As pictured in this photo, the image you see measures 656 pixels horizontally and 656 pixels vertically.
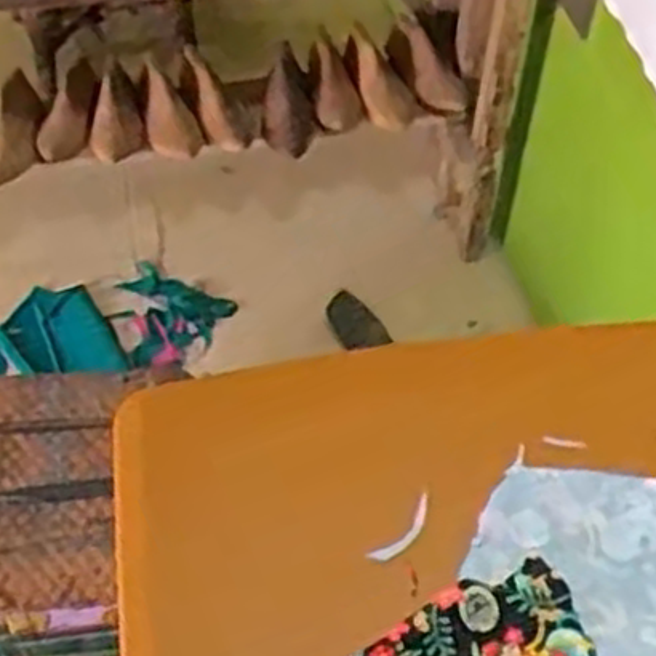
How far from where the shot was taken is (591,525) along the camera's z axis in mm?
705

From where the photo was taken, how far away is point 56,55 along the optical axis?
198.4 centimetres

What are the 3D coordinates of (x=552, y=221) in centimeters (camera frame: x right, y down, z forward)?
(34.9, -16.5, 168.4)

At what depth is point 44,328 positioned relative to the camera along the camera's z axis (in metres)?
1.702

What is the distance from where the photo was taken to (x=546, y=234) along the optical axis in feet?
5.586

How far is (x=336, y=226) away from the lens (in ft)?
6.280

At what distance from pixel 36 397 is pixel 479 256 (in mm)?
795

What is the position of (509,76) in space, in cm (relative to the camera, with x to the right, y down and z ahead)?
(26.1, -36.1, 156.2)

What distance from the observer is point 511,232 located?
1736mm

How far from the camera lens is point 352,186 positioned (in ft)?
6.257

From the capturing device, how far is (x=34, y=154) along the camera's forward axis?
1608 mm

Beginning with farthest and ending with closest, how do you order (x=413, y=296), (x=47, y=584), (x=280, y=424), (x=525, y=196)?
(x=413, y=296) → (x=525, y=196) → (x=47, y=584) → (x=280, y=424)

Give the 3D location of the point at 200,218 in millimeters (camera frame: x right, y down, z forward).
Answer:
(-226, -195, 1934)

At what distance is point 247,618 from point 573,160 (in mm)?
1006

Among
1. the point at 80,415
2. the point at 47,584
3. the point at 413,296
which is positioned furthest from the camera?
the point at 413,296

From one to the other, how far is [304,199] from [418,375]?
117.8 cm

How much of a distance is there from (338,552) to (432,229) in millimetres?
1138

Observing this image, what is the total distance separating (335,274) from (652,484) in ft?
3.989

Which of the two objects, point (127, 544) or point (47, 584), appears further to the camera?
point (47, 584)

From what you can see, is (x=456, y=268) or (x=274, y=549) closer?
(x=274, y=549)

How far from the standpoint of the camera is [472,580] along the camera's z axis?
66.6 centimetres

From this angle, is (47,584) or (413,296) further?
(413,296)

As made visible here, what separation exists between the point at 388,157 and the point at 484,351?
1.133m
